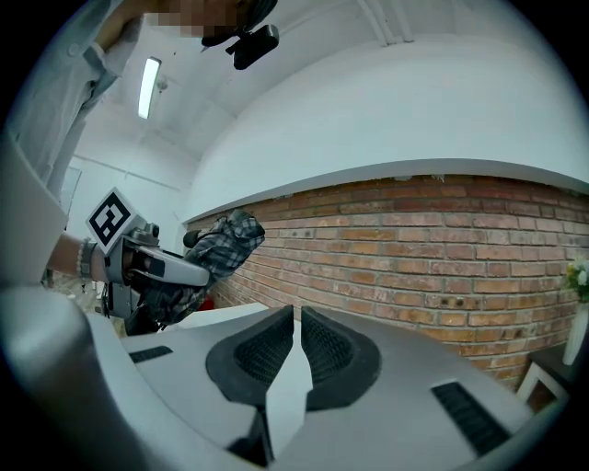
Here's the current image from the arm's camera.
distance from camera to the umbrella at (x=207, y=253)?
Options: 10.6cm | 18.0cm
18.0cm
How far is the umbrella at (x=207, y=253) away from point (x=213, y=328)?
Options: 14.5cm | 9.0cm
14.5cm
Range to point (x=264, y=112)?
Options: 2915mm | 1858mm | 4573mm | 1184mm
1184mm
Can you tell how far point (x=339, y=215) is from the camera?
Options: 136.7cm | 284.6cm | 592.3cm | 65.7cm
65.7cm
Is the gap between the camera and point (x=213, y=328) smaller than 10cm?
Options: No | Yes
Yes
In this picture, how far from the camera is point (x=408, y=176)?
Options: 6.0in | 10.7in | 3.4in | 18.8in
18.8in
